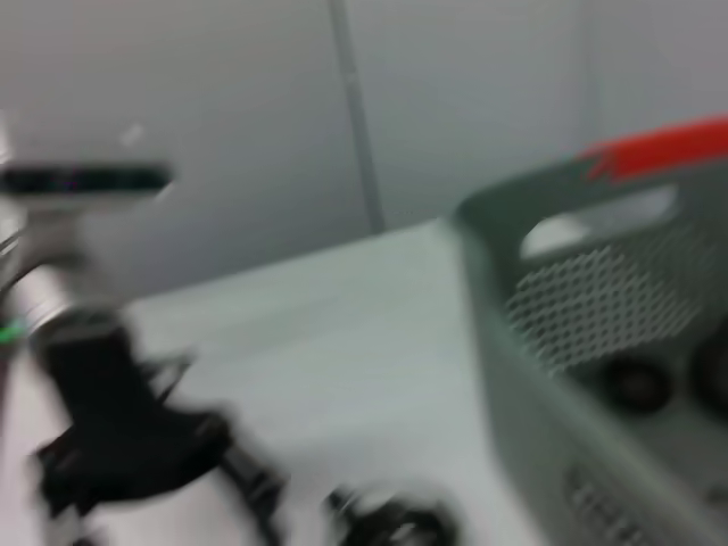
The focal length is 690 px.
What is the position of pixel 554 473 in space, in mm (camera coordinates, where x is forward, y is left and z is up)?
(328, -87, -93)

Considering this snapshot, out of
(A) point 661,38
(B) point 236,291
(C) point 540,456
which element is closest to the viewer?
(C) point 540,456

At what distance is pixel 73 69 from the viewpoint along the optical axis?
0.701 metres

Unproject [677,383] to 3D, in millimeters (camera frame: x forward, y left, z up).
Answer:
(502, -221, -77)

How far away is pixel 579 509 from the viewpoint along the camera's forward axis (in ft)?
1.036

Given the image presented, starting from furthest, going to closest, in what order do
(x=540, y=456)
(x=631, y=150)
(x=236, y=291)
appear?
(x=236, y=291) > (x=631, y=150) > (x=540, y=456)

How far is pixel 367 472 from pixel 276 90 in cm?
45.0

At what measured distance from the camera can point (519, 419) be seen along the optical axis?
35.0 centimetres

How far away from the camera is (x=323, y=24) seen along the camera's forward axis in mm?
736

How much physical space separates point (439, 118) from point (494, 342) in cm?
52.7

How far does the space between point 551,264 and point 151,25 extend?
0.485 m

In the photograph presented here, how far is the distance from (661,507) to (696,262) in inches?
11.19

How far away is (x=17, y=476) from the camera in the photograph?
0.528m

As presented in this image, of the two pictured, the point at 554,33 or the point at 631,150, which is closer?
the point at 631,150

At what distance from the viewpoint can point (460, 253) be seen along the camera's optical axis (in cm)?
34.7

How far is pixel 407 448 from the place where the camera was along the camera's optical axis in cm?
49.2

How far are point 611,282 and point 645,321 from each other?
4.9cm

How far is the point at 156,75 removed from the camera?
72.1 cm

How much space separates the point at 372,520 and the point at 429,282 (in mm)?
306

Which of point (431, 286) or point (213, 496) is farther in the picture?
point (431, 286)

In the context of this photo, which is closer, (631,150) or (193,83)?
(631,150)

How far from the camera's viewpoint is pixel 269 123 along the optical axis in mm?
771

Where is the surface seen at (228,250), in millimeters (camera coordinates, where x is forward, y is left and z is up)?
(832, 172, 32)
